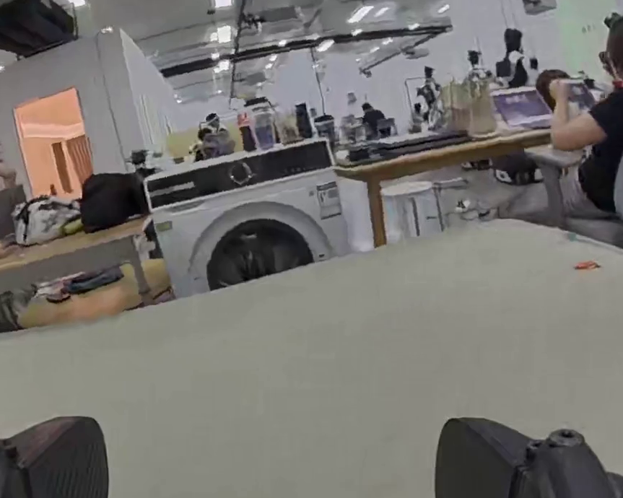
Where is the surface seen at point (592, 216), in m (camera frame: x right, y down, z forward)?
(0.936, -0.098, 1.167)

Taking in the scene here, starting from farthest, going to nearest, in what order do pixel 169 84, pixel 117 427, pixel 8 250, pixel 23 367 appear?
pixel 169 84, pixel 8 250, pixel 23 367, pixel 117 427

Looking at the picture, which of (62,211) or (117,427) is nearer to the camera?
(117,427)

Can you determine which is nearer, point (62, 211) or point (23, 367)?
point (23, 367)

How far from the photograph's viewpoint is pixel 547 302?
1.888 feet

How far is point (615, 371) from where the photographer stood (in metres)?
0.381

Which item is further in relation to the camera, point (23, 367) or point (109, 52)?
point (109, 52)

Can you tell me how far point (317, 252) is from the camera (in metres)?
1.320

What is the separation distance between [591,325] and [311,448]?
40.5cm

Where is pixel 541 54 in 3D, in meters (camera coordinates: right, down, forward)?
(3.686, -2.981, 5.369)

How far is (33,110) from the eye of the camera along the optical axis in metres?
5.117

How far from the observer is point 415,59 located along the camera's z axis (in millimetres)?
7145

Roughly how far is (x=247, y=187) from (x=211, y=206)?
0.399ft

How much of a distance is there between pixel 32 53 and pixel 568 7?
289.01 inches

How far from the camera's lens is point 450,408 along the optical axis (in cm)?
41.1

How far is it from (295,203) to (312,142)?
197 mm

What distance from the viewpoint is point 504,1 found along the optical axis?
17.001ft

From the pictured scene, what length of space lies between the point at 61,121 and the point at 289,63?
14.385 feet

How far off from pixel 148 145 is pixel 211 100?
7.294 ft

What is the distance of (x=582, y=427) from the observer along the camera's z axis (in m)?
0.323

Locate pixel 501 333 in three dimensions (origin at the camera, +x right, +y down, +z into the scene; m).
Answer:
(0.264, 0.116, 0.527)

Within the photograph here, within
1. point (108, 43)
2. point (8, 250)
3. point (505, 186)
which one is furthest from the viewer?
point (108, 43)

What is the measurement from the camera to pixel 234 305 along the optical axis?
2.767 feet
